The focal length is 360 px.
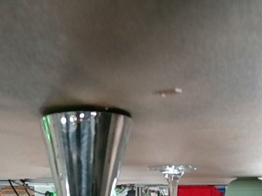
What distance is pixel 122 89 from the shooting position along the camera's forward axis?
11.8 cm

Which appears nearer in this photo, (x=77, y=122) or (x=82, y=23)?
(x=82, y=23)

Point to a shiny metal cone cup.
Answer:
(84, 164)

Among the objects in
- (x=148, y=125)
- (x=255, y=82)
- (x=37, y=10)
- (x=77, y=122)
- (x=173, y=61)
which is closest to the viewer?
(x=37, y=10)

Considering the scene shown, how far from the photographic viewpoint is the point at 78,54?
8.8 cm

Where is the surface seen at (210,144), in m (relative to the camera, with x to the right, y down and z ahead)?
(0.057, 0.033, 0.257)

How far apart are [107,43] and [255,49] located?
3.6cm

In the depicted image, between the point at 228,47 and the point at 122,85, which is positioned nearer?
the point at 228,47

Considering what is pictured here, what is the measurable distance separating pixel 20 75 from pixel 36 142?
14.2cm

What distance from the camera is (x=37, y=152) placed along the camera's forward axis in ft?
0.986

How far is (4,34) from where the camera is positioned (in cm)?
7.5

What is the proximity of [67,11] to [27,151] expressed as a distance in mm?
243

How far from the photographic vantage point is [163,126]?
0.615 ft

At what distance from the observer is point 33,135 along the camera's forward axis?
207 mm

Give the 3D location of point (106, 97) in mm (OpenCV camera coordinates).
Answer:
(-9, 0, 126)

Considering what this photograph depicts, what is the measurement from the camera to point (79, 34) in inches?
3.03

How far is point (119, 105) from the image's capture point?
13.9cm

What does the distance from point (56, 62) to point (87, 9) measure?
0.095 ft
